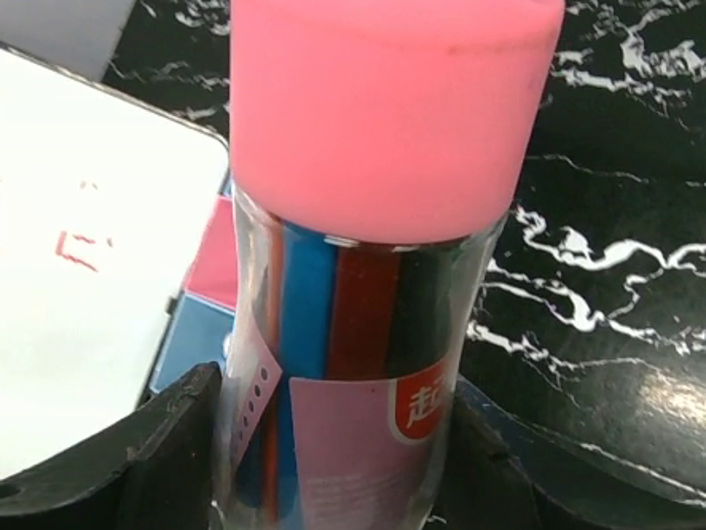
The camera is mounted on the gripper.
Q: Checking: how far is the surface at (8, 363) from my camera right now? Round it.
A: Approximately 47 cm
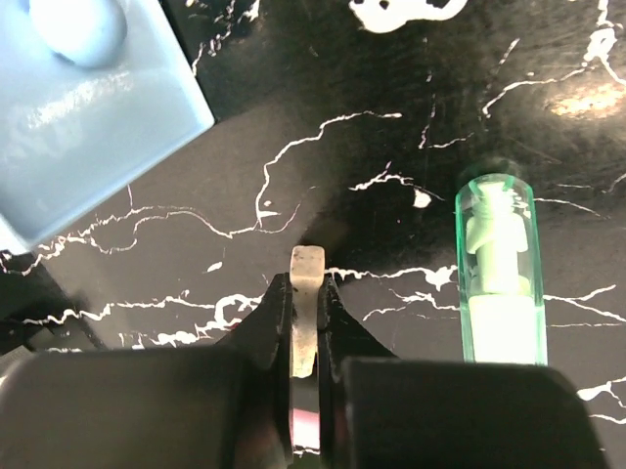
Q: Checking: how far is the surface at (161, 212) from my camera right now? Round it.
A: Approximately 16 cm
